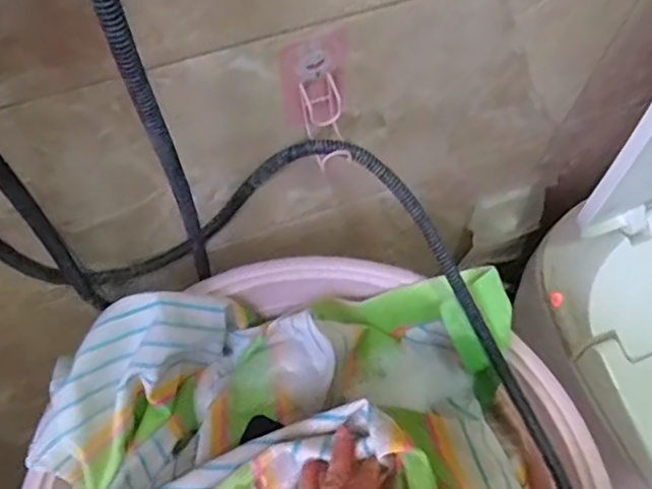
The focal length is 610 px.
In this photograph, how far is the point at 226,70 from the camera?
1.580ft

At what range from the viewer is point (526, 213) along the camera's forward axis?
93.9cm

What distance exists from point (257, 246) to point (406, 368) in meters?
0.232

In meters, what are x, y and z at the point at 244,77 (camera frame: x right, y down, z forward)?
(-0.066, -0.134, 0.494)

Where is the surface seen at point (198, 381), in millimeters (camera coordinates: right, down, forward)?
(-140, 151, 672)

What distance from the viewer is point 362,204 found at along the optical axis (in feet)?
2.732

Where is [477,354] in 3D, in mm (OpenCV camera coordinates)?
(147, 106, 593)

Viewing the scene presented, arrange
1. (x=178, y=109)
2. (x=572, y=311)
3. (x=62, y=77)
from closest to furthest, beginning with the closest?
(x=62, y=77) < (x=178, y=109) < (x=572, y=311)

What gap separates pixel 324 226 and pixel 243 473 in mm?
363

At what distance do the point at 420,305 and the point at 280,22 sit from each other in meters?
0.327

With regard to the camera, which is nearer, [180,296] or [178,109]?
[178,109]

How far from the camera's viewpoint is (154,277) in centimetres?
73.3

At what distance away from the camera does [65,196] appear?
1.737 ft

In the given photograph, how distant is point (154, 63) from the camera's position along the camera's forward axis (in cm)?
45.7

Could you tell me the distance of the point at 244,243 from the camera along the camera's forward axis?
2.434 feet

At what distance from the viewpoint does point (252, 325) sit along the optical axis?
0.692m

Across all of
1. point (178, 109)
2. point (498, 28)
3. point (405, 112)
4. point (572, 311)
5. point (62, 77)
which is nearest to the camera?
point (62, 77)

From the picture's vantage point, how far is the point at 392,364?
675 millimetres

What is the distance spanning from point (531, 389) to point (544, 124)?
337 millimetres

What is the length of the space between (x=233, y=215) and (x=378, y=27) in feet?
0.865

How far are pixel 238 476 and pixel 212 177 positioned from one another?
0.278 m

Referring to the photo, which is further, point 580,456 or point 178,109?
point 580,456

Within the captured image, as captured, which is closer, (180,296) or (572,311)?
(180,296)
